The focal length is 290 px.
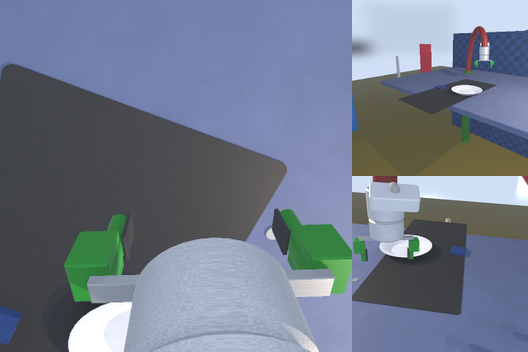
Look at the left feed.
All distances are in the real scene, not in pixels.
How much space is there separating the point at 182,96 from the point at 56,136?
127 millimetres

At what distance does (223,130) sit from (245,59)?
6.7 centimetres

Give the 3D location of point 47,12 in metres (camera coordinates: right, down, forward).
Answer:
(-0.103, -0.132, 0.236)

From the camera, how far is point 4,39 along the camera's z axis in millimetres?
245

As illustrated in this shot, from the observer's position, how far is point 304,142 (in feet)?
0.962

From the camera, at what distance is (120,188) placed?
30.9cm

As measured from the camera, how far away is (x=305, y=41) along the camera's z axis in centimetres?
25.1

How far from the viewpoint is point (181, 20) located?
0.791 ft

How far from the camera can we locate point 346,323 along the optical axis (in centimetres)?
42.6

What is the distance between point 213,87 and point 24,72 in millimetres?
166

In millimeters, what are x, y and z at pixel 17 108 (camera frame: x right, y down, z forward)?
(-144, -61, 269)

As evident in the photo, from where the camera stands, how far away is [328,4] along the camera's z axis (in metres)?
0.238

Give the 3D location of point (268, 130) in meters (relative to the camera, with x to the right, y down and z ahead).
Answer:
(0.093, -0.045, 0.286)

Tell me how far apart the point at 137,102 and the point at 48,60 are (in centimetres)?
8.3

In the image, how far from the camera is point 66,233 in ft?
1.094

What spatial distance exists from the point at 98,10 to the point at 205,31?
89mm

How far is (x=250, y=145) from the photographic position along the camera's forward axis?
293 millimetres
